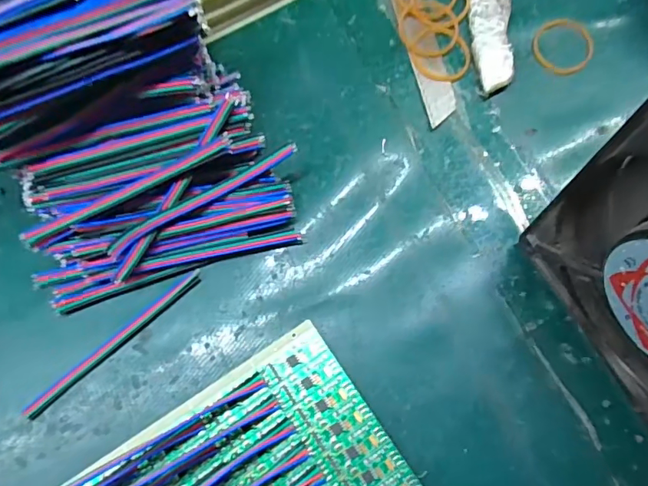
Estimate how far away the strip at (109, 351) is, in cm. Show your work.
Opposite edges: (25, 417), (200, 272)
True size ≈ 10.5 cm
Apparent size = √((200 - 25)² + (417 - 272)²) = 227 px
Focal length ≈ 490 px
Depth = focal length × true size / apparent size = 490 × 10.5 / 227 = 22.7 cm
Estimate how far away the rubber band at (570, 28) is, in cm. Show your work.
Opposite edges: (531, 47), (594, 47)
True size ≈ 3.4 cm
Apparent size = 594 - 531 = 63 px
Depth = focal length × true size / apparent size = 490 × 3.4 / 63 = 26.4 cm
